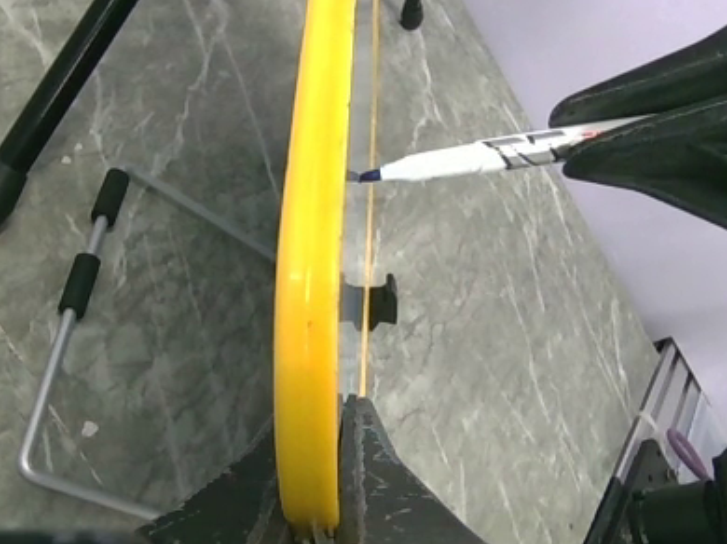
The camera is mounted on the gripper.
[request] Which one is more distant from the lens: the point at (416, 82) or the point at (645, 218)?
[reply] The point at (645, 218) is the farther one.
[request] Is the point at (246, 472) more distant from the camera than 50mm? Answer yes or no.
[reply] yes
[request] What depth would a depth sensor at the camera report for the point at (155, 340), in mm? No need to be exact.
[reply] It's about 318mm away.
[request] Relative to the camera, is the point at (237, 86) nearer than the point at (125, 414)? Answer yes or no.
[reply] no
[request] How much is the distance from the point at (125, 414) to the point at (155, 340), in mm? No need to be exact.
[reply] That's roughly 38mm.
